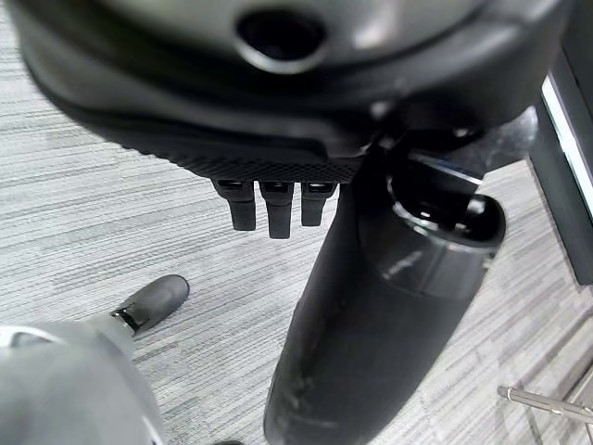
Q: Which is nearer to the camera, would you say: pixel 512,188 or pixel 22,237?
A: pixel 22,237
Q: whats closer to the camera pixel 524,244 or pixel 436,346
A: pixel 436,346
Q: Compute the depth of pixel 344,203 in camera coordinates. A rough figure will do.
A: 68 millimetres
Q: How far is pixel 80,416 from where the picture was taken? A rough figure will do.
A: 136 millimetres
Q: Along the viewing direction, how far away is pixel 285,355? A rough figure will do.
A: 83 millimetres
Q: In three-dimensional space, how far apart are pixel 344,203 and pixel 80,416? A rough figure will do.
A: 170 millimetres
Q: Determine the distance from pixel 512,188 to pixel 22,237. A rough figure will do.
A: 1349 millimetres
Q: Distance of pixel 285,355 relative to pixel 436,346? A rough figure will do.
A: 42 millimetres
